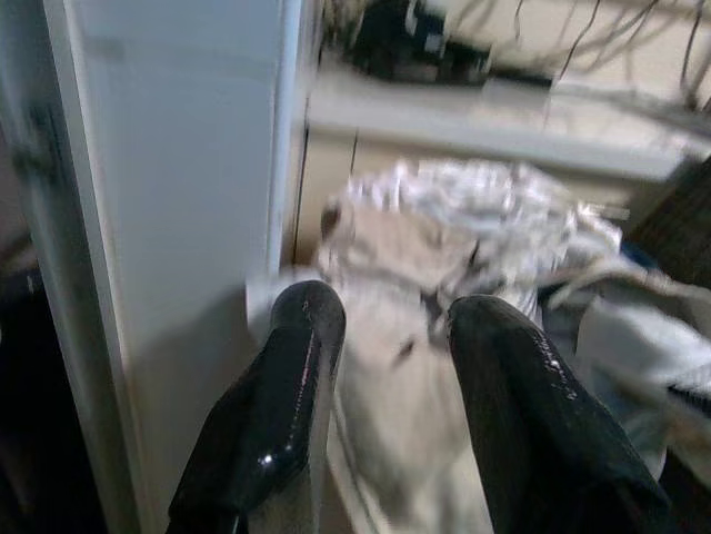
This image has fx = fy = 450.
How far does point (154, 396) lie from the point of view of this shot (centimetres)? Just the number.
45.2
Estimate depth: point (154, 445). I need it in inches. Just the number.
19.6
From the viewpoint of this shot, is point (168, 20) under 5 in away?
no
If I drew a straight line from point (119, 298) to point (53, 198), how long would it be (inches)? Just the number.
3.9
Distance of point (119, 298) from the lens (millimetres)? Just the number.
376
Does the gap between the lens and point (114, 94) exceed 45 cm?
no
